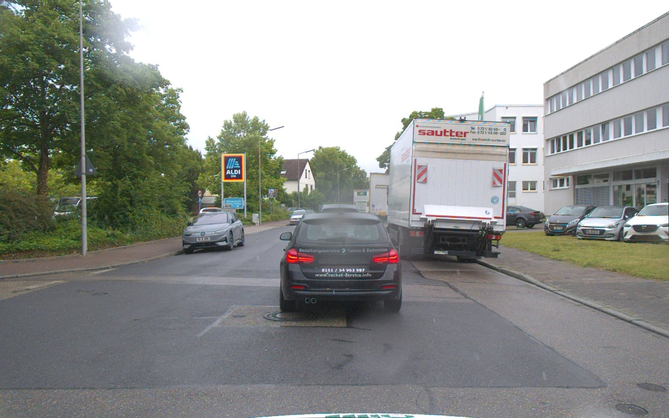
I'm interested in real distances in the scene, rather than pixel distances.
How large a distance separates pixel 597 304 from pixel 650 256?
20.7 ft

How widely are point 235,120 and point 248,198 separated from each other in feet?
32.4

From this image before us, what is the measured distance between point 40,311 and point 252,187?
5285 cm

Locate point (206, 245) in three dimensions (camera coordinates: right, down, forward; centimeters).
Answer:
(-513, 144, 2162)

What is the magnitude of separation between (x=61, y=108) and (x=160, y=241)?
714 centimetres

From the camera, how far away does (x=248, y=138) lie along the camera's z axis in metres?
60.8

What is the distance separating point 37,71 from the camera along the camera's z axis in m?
18.0

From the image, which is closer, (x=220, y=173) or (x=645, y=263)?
(x=645, y=263)

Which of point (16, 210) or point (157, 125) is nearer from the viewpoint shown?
point (16, 210)

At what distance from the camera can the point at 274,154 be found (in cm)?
6380

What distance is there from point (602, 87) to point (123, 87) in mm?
37305

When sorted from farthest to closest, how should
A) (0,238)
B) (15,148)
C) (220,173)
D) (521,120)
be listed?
(521,120)
(220,173)
(15,148)
(0,238)

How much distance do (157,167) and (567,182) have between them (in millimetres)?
36055

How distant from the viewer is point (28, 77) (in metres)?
17.6

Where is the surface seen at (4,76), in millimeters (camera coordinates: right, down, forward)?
(-10762, -3938, 18060)

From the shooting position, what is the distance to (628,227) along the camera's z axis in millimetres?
20140

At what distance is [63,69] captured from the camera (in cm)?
1878

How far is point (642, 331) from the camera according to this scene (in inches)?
292

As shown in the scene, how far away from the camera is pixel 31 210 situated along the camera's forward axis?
18.1m

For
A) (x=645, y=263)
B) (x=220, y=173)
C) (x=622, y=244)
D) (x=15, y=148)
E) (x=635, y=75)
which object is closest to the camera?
(x=645, y=263)

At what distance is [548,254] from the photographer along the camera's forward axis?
57.8ft

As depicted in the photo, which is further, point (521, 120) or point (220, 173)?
point (521, 120)

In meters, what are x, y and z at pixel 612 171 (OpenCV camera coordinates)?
(19.96, -2.38, 41.25)
